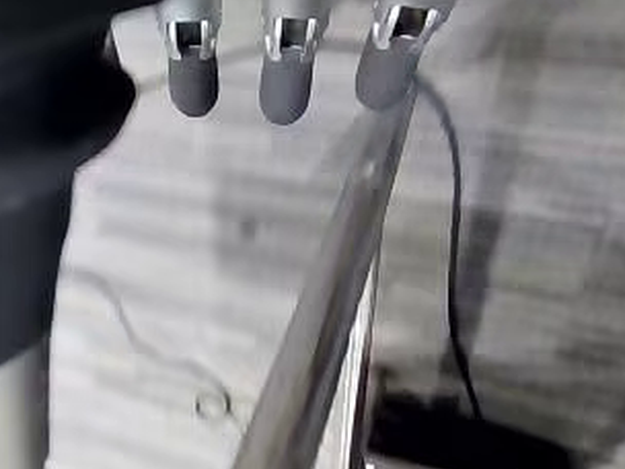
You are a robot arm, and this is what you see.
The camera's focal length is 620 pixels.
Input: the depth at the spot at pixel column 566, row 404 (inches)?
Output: approximately 31.9 inches
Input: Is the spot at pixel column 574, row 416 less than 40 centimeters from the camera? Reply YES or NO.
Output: NO
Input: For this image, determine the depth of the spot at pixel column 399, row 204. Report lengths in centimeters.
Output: approximately 71.1 centimeters
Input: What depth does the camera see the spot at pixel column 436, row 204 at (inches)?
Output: approximately 27.7 inches
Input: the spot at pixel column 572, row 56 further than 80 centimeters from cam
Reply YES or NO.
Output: NO
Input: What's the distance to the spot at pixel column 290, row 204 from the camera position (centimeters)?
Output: approximately 73.2 centimeters
